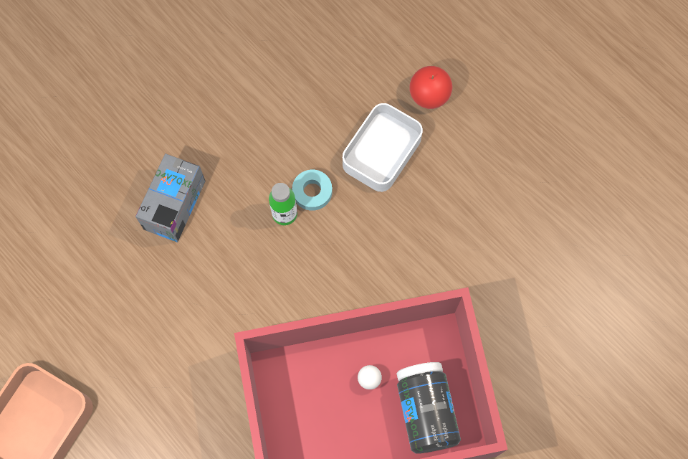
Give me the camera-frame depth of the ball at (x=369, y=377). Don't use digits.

one hundred sixty-four centimetres

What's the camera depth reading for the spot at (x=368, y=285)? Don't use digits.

one hundred seventy-three centimetres

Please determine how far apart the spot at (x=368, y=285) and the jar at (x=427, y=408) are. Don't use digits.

twenty-five centimetres

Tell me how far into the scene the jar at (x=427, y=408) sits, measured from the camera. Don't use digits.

one hundred fifty-eight centimetres

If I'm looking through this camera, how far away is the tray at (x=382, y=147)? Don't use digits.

one hundred eighty centimetres

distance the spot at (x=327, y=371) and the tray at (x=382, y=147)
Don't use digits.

forty-two centimetres

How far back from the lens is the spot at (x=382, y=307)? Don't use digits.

one hundred fifty-nine centimetres

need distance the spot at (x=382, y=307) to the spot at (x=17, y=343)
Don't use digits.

sixty-three centimetres

